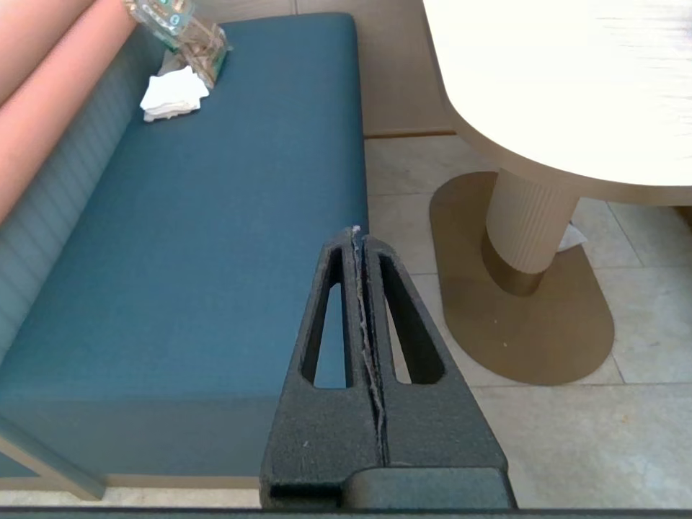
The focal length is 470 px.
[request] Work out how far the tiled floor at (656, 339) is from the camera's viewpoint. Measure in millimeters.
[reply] Roughly 1173 millimeters from the viewpoint.
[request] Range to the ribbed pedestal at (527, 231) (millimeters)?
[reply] Roughly 1079 millimeters.
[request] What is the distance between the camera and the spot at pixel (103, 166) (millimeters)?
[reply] About 874 millimeters from the camera.
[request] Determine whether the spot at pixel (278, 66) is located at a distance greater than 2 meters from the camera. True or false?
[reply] false
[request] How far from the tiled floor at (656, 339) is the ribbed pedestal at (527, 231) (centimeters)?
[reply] Around 43 centimeters.
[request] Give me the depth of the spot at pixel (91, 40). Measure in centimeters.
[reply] Around 80 centimeters.
